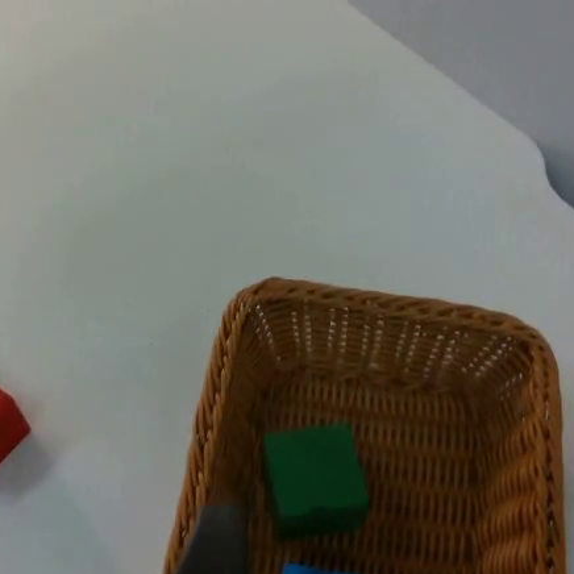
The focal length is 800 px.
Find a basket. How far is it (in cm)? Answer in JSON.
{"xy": [444, 389], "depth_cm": 51.6}
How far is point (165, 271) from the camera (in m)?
0.595
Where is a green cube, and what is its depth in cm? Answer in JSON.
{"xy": [315, 477], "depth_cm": 43.8}
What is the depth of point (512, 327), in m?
0.477
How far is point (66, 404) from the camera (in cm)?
53.9
